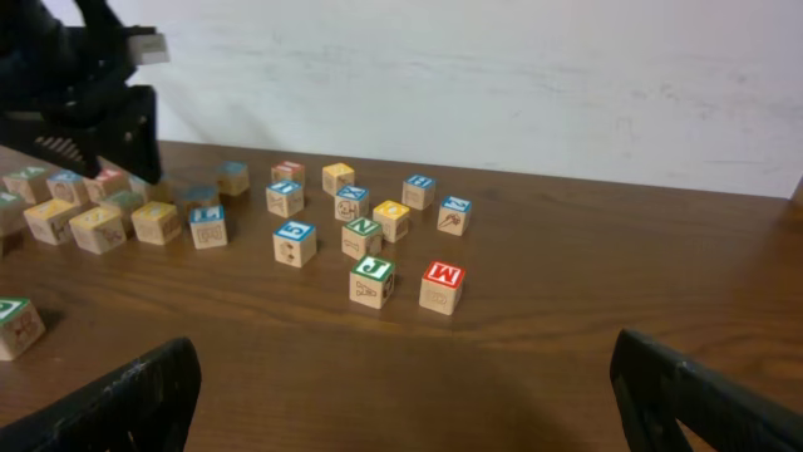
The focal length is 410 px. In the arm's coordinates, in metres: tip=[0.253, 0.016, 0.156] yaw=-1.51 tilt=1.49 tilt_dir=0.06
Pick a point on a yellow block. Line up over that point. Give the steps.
Yellow block: pixel (392, 209)
Where the gripper would land: below the image
Error right in the image ≈ -0.004 m
Error up in the image ≈ 0.321 m
Image right, in the arm's axes = (cos(yaw), sin(yaw)) = (cos(-1.51), sin(-1.51)) = (0.061, -0.998)
Image up, in the arm's axes = (-sin(yaw), cos(yaw)) = (0.998, 0.061)
Move = error right × image right + error up × image up = -0.004 × (0.061, -0.998) + 0.321 × (0.998, 0.061) = (0.320, 0.024) m
Target = tip + move = (0.253, 0.016) + (0.320, 0.024) = (0.573, 0.040) m
Distance to move = √(0.320² + 0.024²) = 0.321 m
Lined up already (within 0.02 m)? 0.321 ≥ 0.02, so no
